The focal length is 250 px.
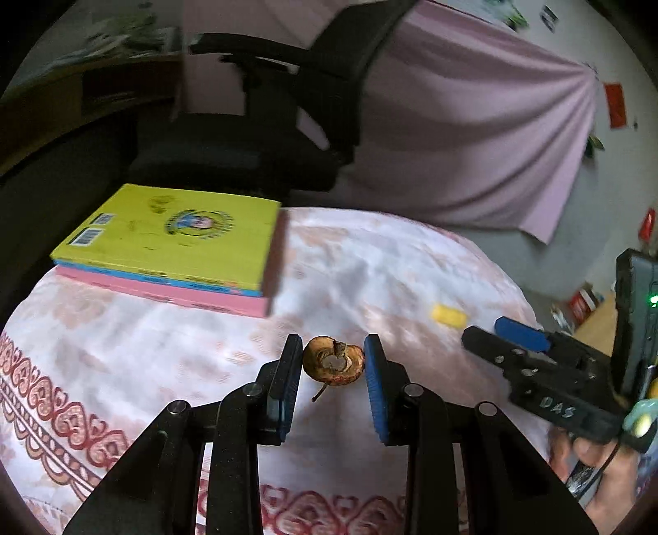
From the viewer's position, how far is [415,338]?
177mm

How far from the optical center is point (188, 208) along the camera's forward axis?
0.689 ft

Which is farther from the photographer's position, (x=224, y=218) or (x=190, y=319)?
(x=224, y=218)

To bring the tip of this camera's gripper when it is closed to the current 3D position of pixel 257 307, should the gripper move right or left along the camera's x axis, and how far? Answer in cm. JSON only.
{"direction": "left", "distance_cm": 4.5}

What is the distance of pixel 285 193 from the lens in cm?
40.4

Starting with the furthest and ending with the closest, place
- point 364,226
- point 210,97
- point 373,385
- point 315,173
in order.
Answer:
point 210,97, point 315,173, point 364,226, point 373,385

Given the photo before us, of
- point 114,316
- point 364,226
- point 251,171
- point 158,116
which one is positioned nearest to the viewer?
point 114,316

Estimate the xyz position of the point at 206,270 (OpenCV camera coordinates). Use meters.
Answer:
(-0.082, -0.005, 0.154)

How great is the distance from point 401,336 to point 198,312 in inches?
5.49

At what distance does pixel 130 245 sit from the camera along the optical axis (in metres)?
0.153

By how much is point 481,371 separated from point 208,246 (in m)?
0.233

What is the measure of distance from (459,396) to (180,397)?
0.564ft

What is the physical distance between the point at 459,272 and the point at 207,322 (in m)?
0.237

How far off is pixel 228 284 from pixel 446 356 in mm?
162

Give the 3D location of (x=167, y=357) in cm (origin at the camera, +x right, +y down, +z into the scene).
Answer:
(-9.2, 4.5, 11.7)

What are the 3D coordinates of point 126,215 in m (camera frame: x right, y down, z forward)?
(-0.195, -0.060, 0.179)

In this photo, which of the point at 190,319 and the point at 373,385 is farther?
the point at 190,319

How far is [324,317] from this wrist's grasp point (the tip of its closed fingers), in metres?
0.036

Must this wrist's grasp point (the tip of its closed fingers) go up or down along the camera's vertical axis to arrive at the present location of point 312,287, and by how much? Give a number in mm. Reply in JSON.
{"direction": "up", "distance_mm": 28}

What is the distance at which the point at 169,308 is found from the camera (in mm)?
140

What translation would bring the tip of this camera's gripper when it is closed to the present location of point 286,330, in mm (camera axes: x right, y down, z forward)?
(-26, -3, 19)

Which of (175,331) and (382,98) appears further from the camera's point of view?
(382,98)

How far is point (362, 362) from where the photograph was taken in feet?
0.370

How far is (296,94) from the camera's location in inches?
11.02

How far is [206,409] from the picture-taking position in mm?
69

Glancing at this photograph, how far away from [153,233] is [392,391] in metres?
0.205

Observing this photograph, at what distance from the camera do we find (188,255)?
0.161 metres
